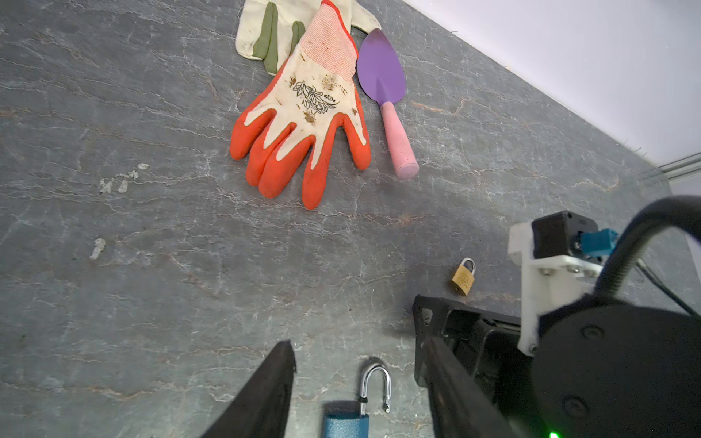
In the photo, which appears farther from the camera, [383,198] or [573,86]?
[573,86]

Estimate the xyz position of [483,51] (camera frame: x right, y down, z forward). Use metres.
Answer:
(0.241, -0.288, 0.462)

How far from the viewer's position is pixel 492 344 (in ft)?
0.532

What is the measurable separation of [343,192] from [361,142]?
0.055 m

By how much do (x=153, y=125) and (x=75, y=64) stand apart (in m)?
0.078

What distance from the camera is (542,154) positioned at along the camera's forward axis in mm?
431

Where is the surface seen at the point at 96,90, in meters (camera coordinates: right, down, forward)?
(-0.227, -0.102, 0.215)

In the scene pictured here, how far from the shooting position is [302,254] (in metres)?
0.236

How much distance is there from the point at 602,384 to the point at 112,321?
27.4cm

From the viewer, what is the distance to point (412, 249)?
281 mm

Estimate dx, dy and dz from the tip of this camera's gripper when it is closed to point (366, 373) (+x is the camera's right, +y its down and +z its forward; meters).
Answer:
(0.011, 0.082, 0.128)

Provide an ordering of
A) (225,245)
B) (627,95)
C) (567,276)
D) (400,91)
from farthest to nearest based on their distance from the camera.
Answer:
(627,95) → (400,91) → (225,245) → (567,276)

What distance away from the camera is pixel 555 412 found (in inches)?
3.32

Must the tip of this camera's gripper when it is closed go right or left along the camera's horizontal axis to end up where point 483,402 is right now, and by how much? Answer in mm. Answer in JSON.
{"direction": "right", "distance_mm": 35}

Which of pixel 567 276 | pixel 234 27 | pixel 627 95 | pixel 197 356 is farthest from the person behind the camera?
pixel 627 95

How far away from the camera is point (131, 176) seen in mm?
206

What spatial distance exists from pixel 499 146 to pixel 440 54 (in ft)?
0.573

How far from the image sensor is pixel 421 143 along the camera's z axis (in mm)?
334

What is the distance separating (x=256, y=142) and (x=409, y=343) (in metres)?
0.235

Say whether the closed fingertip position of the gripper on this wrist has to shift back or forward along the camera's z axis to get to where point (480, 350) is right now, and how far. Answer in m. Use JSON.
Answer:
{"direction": "forward", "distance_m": 0.068}

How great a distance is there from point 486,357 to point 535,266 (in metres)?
0.070

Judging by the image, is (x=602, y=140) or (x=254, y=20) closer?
(x=254, y=20)

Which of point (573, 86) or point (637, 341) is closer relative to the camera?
point (637, 341)

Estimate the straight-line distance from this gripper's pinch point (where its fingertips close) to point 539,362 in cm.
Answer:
7.3

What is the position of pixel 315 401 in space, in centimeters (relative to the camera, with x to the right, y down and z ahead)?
(-3.3, 14.5, 20.5)

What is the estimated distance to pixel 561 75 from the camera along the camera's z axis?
19.42 inches

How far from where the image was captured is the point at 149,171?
211 millimetres
